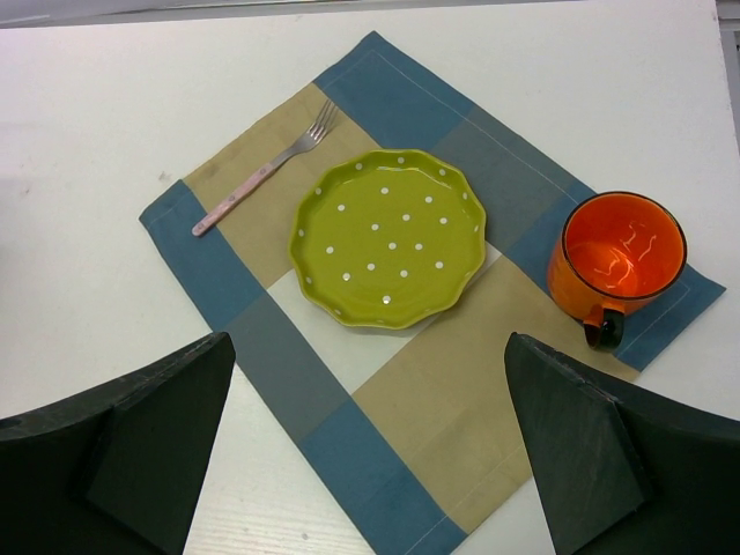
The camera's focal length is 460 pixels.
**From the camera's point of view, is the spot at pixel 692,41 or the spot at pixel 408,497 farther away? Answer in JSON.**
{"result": "spot at pixel 692,41"}

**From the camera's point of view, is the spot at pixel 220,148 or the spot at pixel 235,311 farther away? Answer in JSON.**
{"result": "spot at pixel 220,148"}

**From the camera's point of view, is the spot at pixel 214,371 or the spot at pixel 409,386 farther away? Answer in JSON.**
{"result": "spot at pixel 409,386"}

